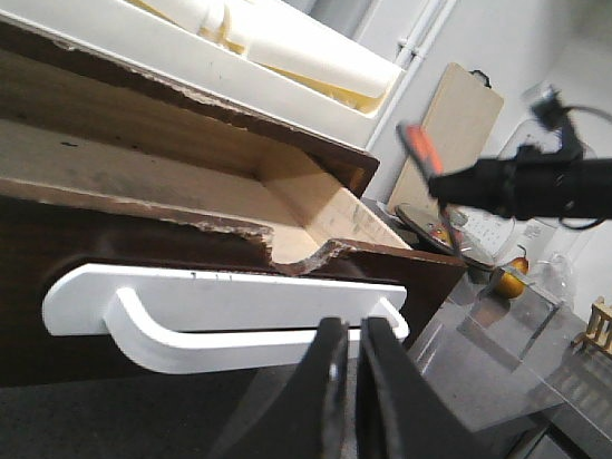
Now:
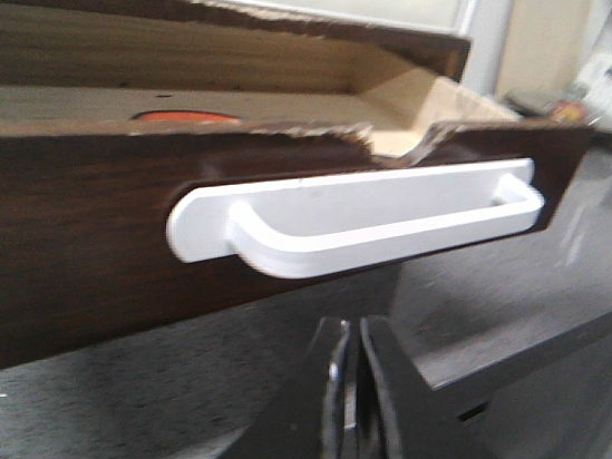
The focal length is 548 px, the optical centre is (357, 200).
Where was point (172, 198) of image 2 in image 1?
[58, 269]
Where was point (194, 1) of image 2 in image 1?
[132, 70]
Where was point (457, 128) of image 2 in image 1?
[352, 248]
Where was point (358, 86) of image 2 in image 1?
[265, 173]
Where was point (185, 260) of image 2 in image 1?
[54, 332]
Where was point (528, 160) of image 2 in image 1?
[403, 289]
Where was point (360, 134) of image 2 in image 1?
[263, 238]
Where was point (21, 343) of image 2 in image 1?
out of view
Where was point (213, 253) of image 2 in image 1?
[84, 330]
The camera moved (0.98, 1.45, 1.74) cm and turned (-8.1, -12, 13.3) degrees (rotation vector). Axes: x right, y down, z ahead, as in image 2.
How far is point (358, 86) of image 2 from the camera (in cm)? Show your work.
In image 1: (265, 173)
Lens distortion: small
Without the rotation = (265, 173) rotated by (8.1, 12, -13.3) degrees = (367, 104)
Disparity in y = 104 - 86 = 18 px
Pixels from centre = 104 - 200 = -96 px
Depth = (focal length * move down - pixels from centre * move ahead) / disparity = (548 * 1.45 - (-96) * 1.74) / 18 = (794.6 - (-167.04)) / 18 = 961.64 / 18 = 53.4 cm
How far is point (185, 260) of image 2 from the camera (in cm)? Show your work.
In image 1: (54, 332)
Lens distortion: small
Without the rotation = (54, 332) rotated by (8.1, 12, -13.3) degrees = (220, 292)
Disparity in x = 220 - 185 = 35 px
Pixels from centre = 220 - 357 = -137 px
Depth = (focal length * move right - pixels from centre * move ahead) / disparity = (548 * 0.98 - (-137) * 1.74) / 35 = (537.04 - (-238.38)) / 35 = 775.42 / 35 = 22.2 cm
